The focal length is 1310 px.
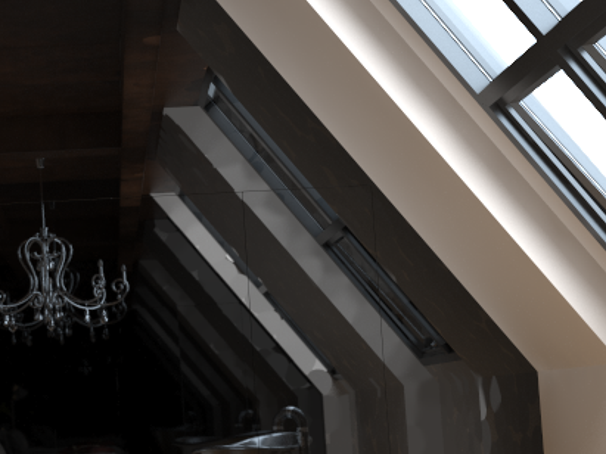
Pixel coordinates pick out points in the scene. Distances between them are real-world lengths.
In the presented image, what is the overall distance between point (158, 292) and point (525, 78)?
2.29 m

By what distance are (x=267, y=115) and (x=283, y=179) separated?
335 millimetres

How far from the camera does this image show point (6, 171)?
6.51m

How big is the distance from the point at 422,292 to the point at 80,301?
68.3 inches

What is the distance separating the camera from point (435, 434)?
261 inches

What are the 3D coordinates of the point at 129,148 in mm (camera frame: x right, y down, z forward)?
(-881, -399, 6618)

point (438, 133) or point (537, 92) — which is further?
point (438, 133)

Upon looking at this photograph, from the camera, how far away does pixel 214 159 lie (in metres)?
6.67

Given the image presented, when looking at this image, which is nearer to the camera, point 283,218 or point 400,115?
point 400,115

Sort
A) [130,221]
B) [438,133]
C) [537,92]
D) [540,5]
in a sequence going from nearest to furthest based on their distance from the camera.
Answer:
1. [540,5]
2. [537,92]
3. [438,133]
4. [130,221]

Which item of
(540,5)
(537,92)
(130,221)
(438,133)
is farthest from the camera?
(130,221)

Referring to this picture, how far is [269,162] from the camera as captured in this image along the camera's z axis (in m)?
6.71

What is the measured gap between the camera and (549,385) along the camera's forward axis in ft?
21.6

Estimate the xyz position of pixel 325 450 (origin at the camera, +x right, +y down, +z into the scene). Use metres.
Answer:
(0.11, 1.12, 6.54)

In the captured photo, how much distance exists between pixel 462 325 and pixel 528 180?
48.8 inches

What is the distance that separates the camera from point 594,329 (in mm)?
5691

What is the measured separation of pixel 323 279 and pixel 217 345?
64 cm

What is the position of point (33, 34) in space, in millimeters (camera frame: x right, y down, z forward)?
(-1368, -975, 6630)

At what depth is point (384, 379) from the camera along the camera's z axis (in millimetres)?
6634

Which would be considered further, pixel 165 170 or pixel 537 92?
pixel 165 170

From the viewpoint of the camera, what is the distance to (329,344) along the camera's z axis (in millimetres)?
6620

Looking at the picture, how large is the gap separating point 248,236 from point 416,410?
1223 millimetres

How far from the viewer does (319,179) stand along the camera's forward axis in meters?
6.74
